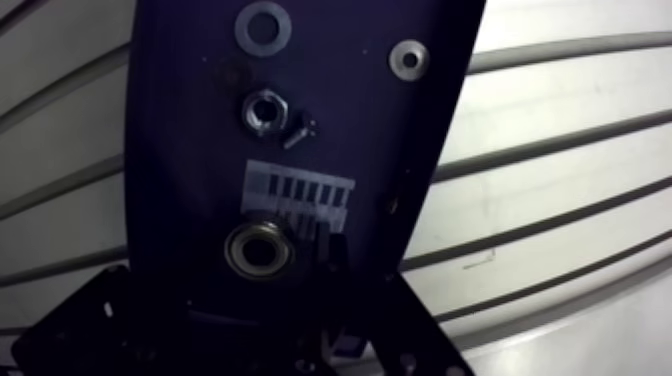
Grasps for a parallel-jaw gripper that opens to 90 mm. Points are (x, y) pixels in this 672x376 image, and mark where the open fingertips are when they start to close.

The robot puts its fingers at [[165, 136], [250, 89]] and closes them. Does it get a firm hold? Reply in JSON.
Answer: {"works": false, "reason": "finger_hits_object"}

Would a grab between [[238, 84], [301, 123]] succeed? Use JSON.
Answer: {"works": true}

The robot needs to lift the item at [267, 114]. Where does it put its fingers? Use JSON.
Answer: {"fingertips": [[226, 83], [307, 133]]}

